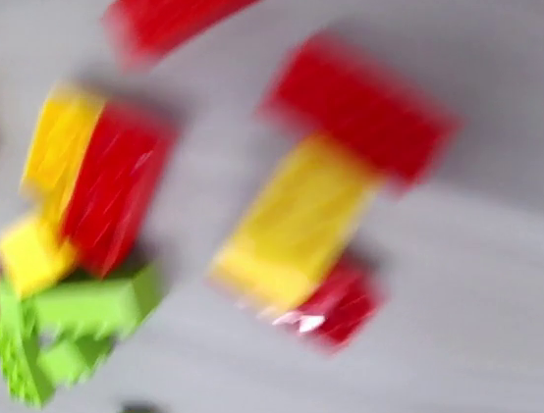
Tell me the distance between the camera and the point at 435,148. 13.6cm
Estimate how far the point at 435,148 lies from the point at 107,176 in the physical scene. 12.8cm
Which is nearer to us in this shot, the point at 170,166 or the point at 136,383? The point at 170,166
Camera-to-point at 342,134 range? 14.1cm
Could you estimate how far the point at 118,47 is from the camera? 17.3cm
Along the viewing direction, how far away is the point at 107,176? 16.3cm
